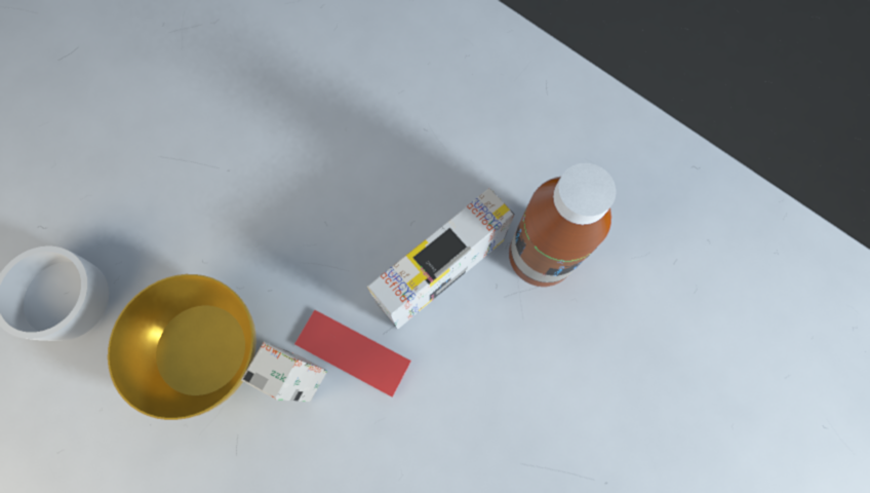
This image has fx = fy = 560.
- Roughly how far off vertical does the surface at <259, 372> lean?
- 90 deg.
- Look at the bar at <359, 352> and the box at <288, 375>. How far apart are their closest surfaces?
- 5 millimeters.
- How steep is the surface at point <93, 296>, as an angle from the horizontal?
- 87 deg.
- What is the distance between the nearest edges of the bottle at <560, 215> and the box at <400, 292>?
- 5 millimeters.
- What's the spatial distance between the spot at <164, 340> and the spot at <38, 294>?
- 101 millimeters.
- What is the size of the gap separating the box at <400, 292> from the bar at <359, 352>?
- 15 millimeters.
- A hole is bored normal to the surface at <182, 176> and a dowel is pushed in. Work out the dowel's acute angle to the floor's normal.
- 0 deg.
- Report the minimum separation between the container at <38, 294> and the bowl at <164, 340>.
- 33 millimeters.
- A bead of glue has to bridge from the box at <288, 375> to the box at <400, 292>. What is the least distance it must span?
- 56 millimeters.
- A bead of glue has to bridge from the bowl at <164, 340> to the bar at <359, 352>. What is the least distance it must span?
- 28 millimeters.
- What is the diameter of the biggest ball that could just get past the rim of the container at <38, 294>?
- 55 millimeters.
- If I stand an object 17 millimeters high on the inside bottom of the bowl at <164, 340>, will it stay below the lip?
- Yes.
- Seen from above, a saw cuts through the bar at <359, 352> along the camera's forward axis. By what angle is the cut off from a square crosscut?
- 27 deg.
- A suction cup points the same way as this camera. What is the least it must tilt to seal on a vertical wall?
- 74 deg.
